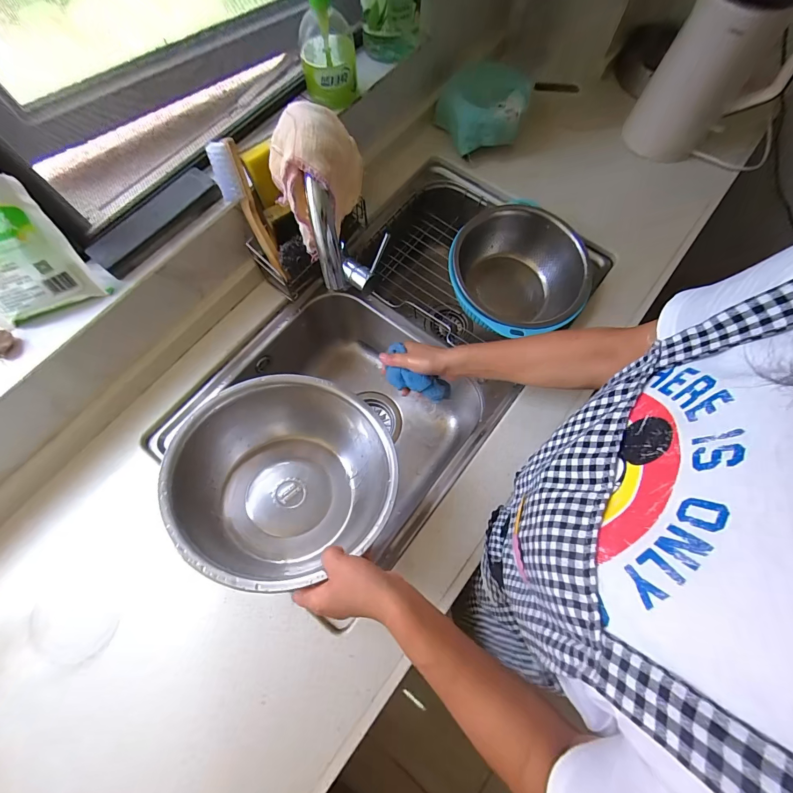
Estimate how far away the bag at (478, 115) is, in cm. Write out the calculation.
Edge pixels: (435, 105), (528, 105)
Actual size parallel to the image plane: about 18.9 cm
Size in the image = 528 - 435 = 93 px
Focal length: about 360 px
Distance from the camera = focal length * actual size / size in the image = 360 * 18.9 / 93 = 73.2 cm
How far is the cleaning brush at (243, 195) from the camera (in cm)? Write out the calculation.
Edge pixels: (224, 138), (285, 281)
Actual size parallel to the image plane: about 23.0 cm
Size in the image = sqrt((285 - 224)^2 + (281 - 138)^2) = 155 px
Distance from the camera = focal length * actual size / size in the image = 360 * 23.0 / 155 = 53.4 cm
